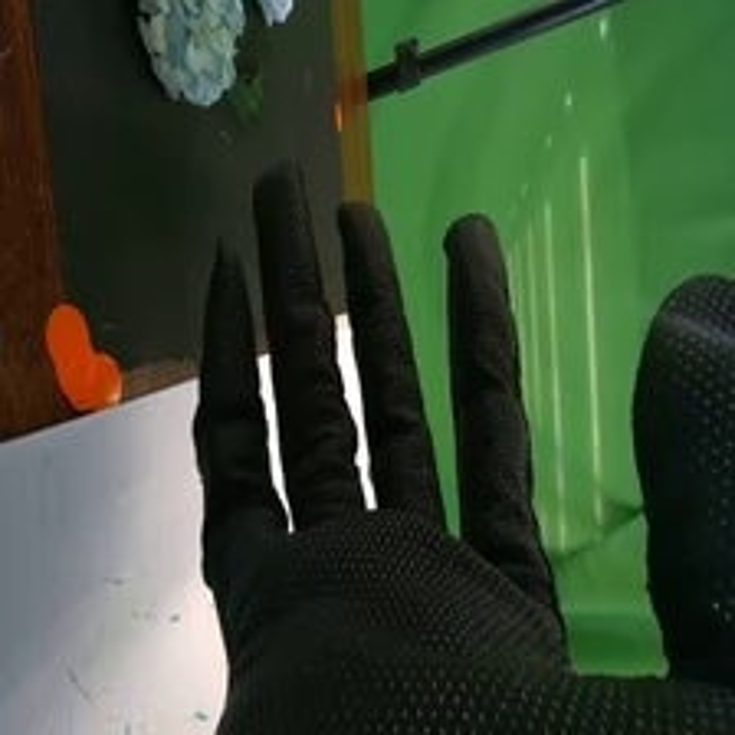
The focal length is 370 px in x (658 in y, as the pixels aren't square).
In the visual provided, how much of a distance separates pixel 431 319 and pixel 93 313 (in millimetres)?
1222

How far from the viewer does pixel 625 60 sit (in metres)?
1.143

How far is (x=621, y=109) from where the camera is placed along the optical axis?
1.149 meters

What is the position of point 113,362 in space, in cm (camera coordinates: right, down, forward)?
(-9.8, -0.1, 14.0)

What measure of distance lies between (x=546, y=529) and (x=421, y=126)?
2.849 feet

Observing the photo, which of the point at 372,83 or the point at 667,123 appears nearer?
the point at 372,83

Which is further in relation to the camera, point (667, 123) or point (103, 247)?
point (667, 123)

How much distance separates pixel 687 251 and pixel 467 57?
104.0 centimetres

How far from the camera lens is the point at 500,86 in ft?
4.070

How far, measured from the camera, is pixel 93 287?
135 mm

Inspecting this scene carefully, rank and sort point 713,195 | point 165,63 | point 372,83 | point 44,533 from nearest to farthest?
point 44,533 → point 165,63 → point 372,83 → point 713,195

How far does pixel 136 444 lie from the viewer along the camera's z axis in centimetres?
14.8

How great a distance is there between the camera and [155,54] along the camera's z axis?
16.1cm

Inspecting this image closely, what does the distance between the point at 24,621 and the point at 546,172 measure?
1.346 metres

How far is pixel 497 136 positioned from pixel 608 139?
0.338 m

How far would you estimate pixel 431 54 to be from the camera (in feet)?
1.610

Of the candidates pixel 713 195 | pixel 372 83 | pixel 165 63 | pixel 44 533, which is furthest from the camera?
pixel 713 195

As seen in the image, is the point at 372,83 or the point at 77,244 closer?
the point at 77,244

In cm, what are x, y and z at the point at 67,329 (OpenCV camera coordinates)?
(-10.5, -0.7, 12.6)

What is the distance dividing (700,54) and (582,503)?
2.723ft

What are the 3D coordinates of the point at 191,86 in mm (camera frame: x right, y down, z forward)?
(-84, -73, 172)

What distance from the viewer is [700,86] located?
1.093 metres

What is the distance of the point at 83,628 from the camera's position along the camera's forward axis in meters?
0.128
